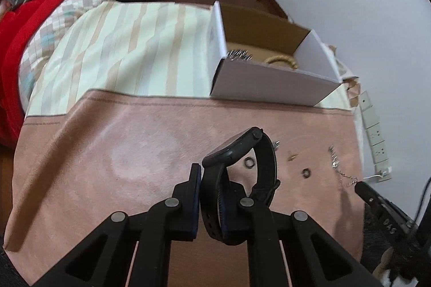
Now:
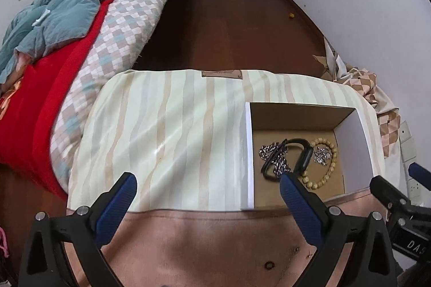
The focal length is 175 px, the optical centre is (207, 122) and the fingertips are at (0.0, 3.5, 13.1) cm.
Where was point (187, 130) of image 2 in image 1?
[160, 31]
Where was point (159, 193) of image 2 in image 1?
[126, 74]
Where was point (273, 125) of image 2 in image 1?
[238, 37]
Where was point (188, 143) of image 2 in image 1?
[160, 37]
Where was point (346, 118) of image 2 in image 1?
[303, 40]
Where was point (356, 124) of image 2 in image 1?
[313, 43]
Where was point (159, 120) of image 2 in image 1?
[134, 27]
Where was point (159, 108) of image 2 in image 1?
[134, 21]
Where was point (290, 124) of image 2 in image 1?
[254, 40]
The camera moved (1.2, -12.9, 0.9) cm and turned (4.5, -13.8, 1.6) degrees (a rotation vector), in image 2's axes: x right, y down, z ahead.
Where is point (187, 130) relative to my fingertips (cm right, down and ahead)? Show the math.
Same point in image 1: (160, 31)
Lens distortion: too large to triangulate
Depth ≈ 24.8 cm
Right of the camera = (x - centre x) * depth / focal length = (187 - 207) * 24.8 / 175 = -2.8 cm
Down from the camera = (y - centre y) * depth / focal length = (130 - 122) * 24.8 / 175 = 1.1 cm
From the fingertips = (right, down, depth) - fingertips = (-2.8, 1.1, 24.8) - (0.0, 3.5, 13.1) = (-2.8, -2.4, 11.7) cm
Between the fingers? no
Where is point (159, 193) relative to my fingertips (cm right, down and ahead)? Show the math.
Same point in image 1: (126, 74)
Lens distortion: too large to triangulate
Depth ≈ 20.1 cm
Right of the camera ≈ -6.1 cm
Down from the camera ≈ 8.9 cm
From the fingertips = (right, down, depth) - fingertips = (-6.1, 8.9, 20.1) - (0.0, 3.5, 13.1) = (-6.1, 5.4, 7.0) cm
Between the fingers? no
